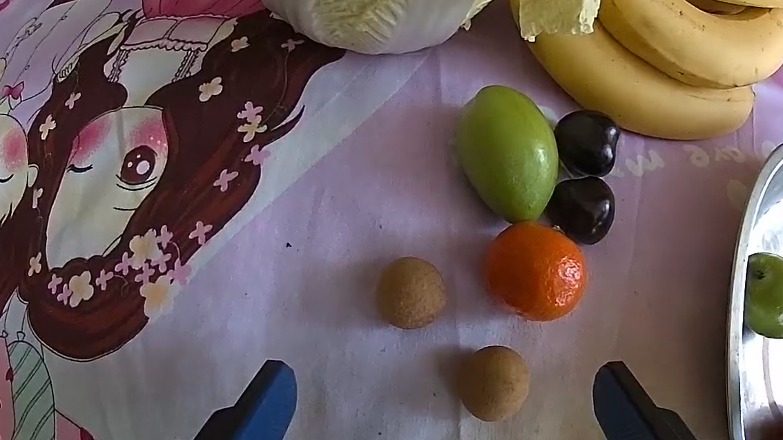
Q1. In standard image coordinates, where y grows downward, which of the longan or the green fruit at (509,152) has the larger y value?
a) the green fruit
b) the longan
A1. b

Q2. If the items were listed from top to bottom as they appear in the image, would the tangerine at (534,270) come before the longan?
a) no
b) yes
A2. b

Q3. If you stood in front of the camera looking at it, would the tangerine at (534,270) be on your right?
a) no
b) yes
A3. a

